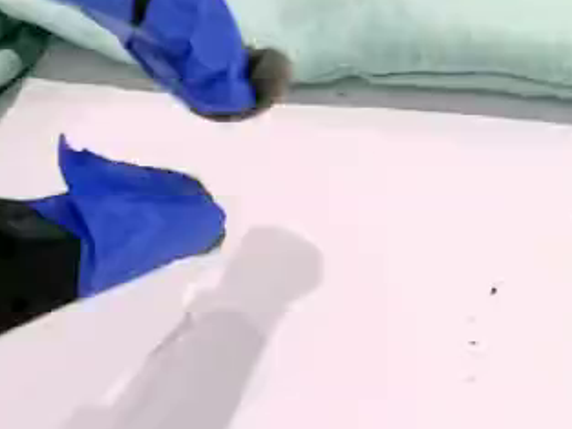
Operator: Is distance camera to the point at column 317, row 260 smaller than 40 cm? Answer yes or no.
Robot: yes
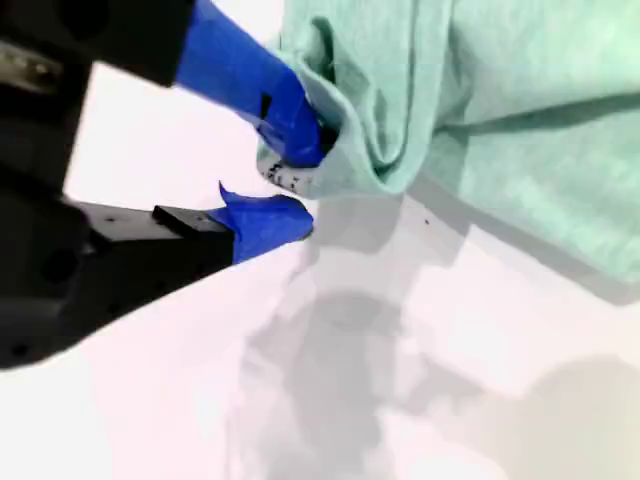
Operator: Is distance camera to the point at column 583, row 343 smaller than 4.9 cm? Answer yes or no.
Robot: no
